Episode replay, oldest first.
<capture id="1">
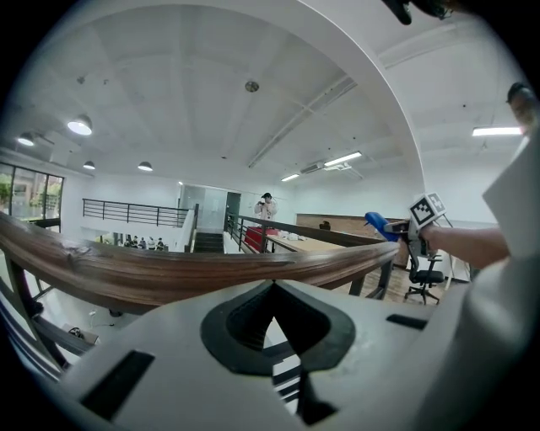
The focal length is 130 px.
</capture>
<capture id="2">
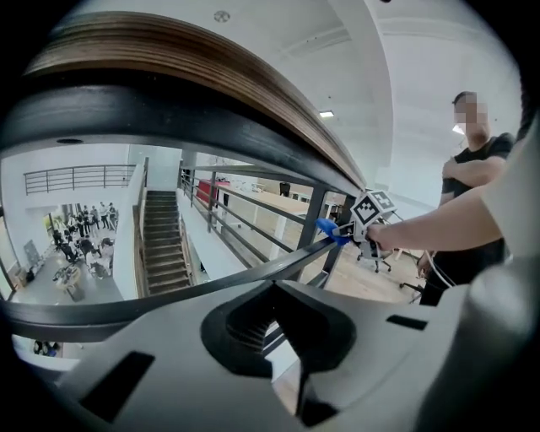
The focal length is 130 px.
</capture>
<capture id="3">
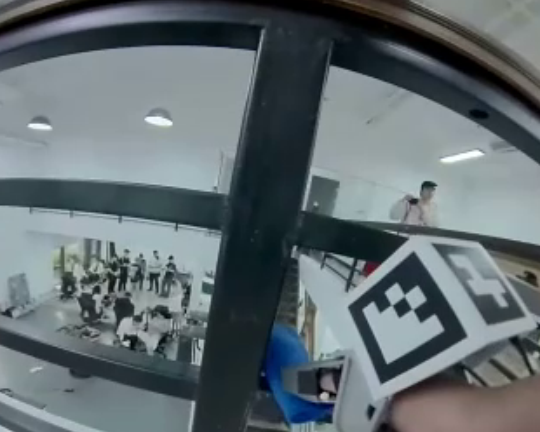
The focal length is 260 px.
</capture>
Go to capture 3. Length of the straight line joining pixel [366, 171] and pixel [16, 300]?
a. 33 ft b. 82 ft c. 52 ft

a

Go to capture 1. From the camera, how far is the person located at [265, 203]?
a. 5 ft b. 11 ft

b

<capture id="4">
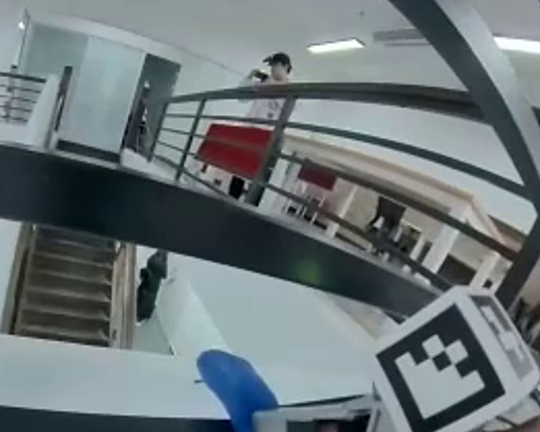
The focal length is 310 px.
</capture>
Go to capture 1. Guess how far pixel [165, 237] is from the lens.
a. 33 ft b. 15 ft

b

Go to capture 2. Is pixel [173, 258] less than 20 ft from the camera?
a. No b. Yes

b

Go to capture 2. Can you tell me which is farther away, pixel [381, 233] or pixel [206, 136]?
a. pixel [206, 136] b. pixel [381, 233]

b

